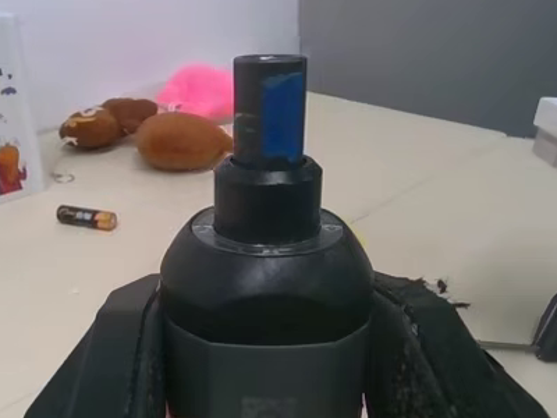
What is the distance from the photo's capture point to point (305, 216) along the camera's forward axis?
0.269 feet

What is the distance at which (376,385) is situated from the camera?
0.086 m

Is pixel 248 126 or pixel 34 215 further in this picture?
pixel 34 215

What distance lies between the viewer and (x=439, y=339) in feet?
0.239

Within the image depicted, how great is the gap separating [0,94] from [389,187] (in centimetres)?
34.4

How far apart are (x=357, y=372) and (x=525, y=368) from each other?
246 millimetres

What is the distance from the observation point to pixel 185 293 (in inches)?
3.10

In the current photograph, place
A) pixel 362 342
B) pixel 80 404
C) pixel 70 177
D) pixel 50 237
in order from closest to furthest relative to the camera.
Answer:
1. pixel 80 404
2. pixel 362 342
3. pixel 50 237
4. pixel 70 177

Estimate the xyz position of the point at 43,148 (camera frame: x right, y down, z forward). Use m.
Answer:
(-0.259, -0.068, 0.587)

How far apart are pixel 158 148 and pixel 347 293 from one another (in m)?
0.456

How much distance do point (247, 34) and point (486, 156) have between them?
43.2 centimetres

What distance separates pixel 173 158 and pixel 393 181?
0.204 meters

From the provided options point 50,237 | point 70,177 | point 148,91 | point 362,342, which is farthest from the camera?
point 148,91

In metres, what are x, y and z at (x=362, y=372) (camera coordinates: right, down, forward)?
(0.013, 0.026, 0.087)

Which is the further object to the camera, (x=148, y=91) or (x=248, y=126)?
(x=148, y=91)

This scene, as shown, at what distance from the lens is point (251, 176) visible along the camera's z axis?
8.0 cm

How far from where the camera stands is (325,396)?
0.080 metres

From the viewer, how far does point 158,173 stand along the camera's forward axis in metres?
0.528

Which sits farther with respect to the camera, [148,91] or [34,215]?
[148,91]

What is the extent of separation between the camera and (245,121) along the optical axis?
0.265 feet

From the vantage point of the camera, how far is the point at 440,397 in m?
0.065

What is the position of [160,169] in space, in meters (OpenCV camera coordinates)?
(-0.117, -0.039, 0.538)

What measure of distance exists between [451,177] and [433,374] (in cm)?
49.3
